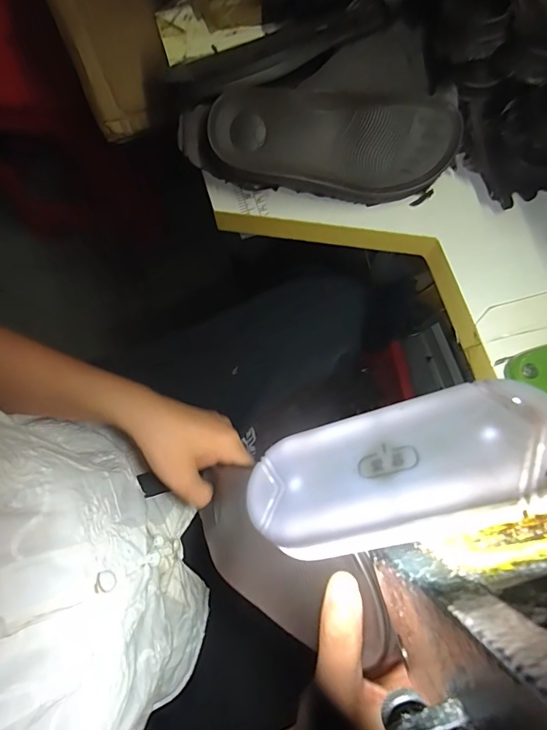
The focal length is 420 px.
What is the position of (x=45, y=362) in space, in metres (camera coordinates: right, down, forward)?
(-0.198, -0.002, 0.363)

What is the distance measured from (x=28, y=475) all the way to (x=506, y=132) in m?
0.499

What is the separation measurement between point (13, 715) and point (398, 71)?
21.24 inches

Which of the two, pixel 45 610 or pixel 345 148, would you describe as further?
pixel 345 148

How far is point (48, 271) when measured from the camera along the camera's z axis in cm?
133.1

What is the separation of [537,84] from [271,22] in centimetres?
28.8

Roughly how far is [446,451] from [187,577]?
1.278 feet

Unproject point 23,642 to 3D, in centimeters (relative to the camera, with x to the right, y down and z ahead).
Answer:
(-12.2, 13.6, 20.4)

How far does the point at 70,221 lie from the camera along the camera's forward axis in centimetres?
118.9

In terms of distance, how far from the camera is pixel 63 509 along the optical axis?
0.794 feet

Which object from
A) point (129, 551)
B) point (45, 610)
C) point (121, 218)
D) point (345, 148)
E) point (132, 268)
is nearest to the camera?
point (45, 610)

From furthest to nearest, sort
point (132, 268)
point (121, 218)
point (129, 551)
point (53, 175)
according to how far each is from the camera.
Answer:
point (132, 268), point (121, 218), point (53, 175), point (129, 551)

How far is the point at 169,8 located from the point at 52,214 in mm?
833

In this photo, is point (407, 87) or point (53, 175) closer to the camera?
point (407, 87)

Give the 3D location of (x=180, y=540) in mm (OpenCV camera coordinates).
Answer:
(-92, 172, 410)

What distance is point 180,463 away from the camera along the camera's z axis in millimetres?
356

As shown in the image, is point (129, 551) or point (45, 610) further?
point (129, 551)

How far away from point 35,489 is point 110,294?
1.300 meters

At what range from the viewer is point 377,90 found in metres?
0.393

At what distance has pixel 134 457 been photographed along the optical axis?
410 millimetres

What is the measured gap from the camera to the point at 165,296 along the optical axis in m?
1.466

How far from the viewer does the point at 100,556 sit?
25.4 cm

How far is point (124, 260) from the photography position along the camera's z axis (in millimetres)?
1331
